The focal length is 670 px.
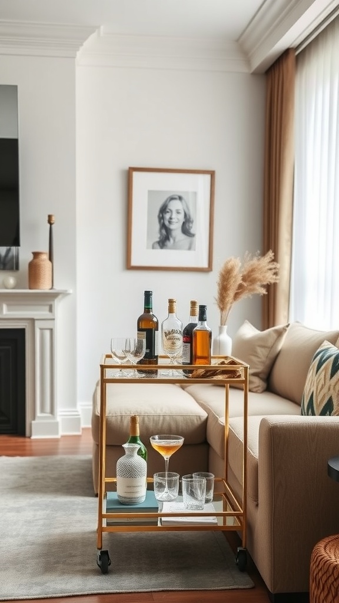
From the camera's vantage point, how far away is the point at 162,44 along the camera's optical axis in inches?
201

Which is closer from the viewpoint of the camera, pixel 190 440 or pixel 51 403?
pixel 190 440

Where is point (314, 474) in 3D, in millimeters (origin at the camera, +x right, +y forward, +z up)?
(492, 2268, -588)

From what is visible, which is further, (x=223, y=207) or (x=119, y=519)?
(x=223, y=207)

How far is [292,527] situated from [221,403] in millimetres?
1258

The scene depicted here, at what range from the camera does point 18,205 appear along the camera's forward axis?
189 inches

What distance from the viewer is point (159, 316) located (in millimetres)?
5262

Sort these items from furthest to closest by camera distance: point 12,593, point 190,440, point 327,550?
1. point 190,440
2. point 12,593
3. point 327,550

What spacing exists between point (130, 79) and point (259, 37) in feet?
3.33

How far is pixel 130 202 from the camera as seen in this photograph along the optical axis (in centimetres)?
516

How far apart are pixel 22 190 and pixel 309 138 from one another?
208 cm

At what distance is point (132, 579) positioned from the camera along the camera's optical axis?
245 centimetres

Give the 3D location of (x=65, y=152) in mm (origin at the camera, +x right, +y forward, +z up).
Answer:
(-760, 4891, 1091)

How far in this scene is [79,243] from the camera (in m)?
5.16

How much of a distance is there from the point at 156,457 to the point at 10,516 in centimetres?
76

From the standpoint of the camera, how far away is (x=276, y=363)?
3.90 metres

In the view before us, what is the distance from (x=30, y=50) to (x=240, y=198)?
1.92m

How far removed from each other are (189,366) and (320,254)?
2225 millimetres

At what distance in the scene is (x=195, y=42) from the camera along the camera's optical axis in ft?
16.8

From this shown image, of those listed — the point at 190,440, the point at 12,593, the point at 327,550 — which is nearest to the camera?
the point at 327,550

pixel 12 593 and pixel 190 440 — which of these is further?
pixel 190 440

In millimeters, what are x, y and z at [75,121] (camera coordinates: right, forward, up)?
(-687, 4891, 1315)

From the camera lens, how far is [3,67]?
4793mm
